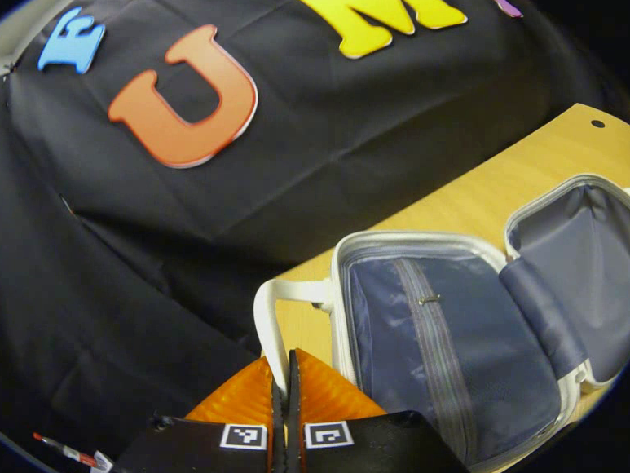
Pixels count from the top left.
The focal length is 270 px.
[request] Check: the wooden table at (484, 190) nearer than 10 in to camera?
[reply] no
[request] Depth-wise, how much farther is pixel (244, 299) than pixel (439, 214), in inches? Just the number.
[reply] 6
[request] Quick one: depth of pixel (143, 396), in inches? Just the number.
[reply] 15
